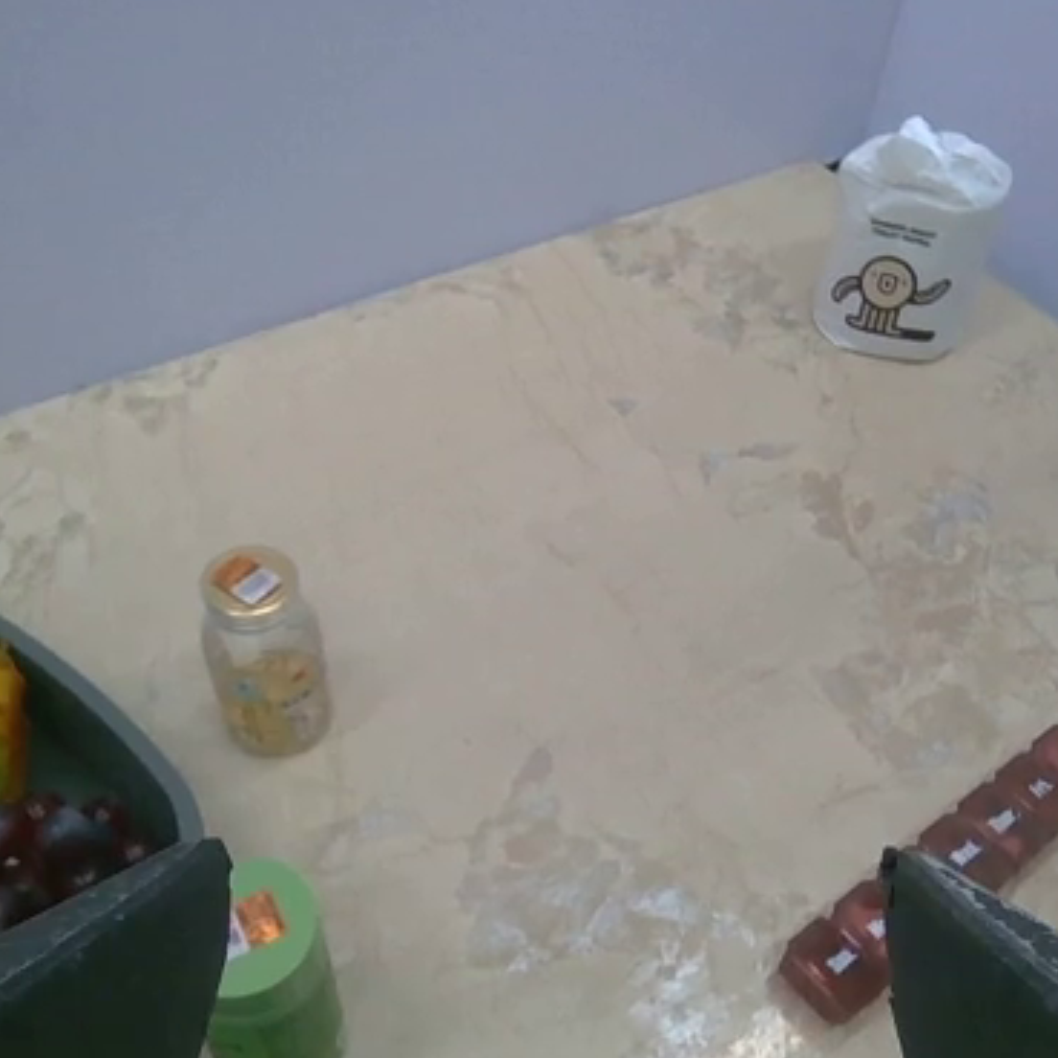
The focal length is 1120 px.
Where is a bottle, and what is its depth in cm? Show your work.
Pixel: (265, 656)
Edges: (207, 665), (319, 637)
Apparent span = √((319 - 207)² + (665 - 637)²) = 115 px
Real span ≈ 4.7 cm
Distance from the camera = focal length · real span / apparent span = 1120 · 4.7 / 115 = 45.8 cm
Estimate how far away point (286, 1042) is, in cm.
38.1
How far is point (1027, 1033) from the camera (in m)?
0.099
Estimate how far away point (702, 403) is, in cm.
71.1
